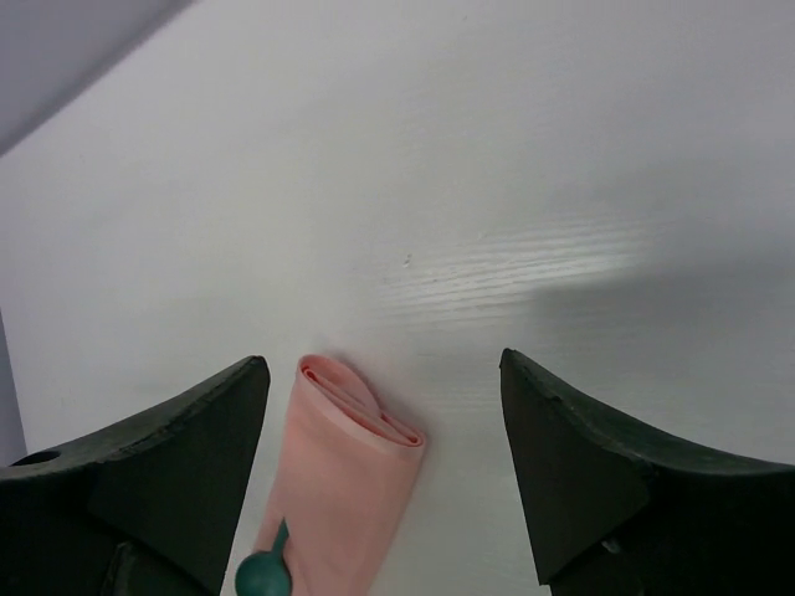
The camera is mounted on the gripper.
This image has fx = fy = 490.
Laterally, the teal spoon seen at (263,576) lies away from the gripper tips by 85 millimeters left.
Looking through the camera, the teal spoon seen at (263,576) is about 321 millimeters away.
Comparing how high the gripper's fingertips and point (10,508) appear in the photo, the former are higher.
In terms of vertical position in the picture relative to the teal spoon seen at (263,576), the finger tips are further up.
